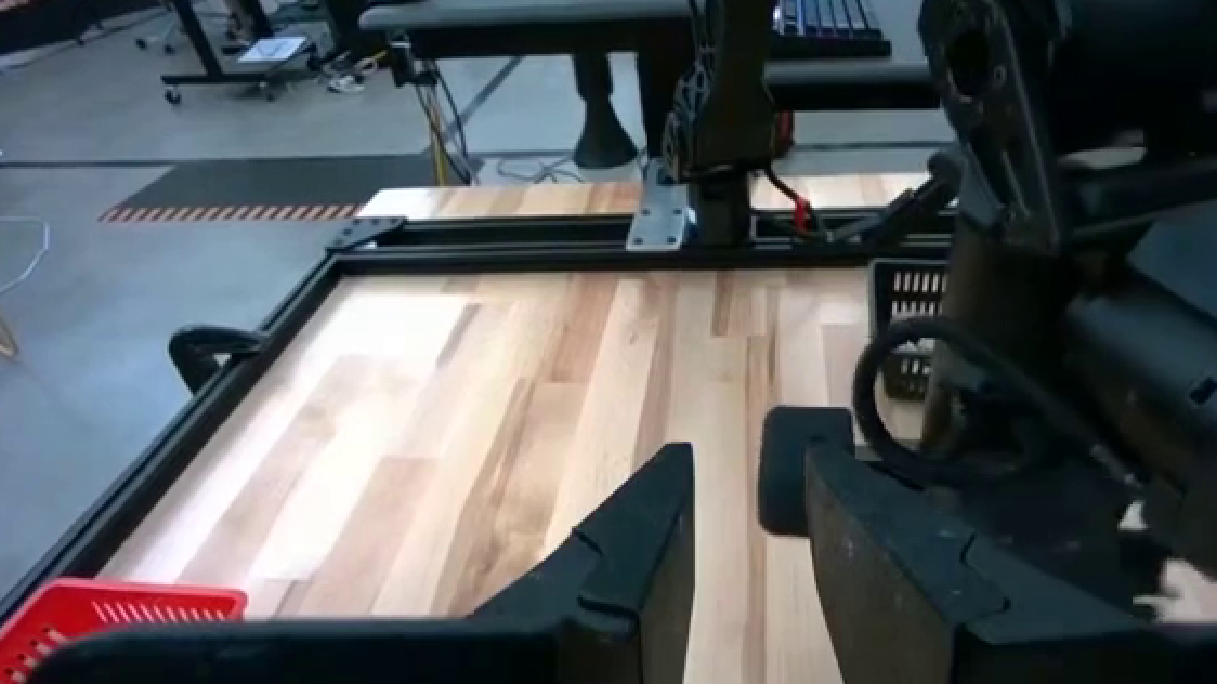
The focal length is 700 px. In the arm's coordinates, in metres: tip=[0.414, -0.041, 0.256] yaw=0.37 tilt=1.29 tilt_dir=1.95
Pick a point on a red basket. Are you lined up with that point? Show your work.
Red basket: pixel (79, 607)
Going straight down, the gripper lands: below the image
Offset right in the image: about -0.329 m
Offset up in the image: about 0.130 m
Image right, in the arm's axes = (cos(yaw), sin(yaw)) = (cos(0.37), sin(0.37)) = (0.932, 0.362)
Image up, in the arm's axes = (-sin(yaw), cos(yaw)) = (-0.362, 0.932)
Move = offset right * image right + offset up * image up = -0.329 * (0.932, 0.362) + 0.130 * (-0.362, 0.932) = (-0.354, 0.002) m
New position = tip + move = (0.414, -0.041) + (-0.354, 0.002) = (0.060, -0.039) m
Length of the move = sqrt((-0.354)^2 + 0.002^2) = 0.354 m
Lined up (within 0.02 m)? 0.354 >= 0.02, so no
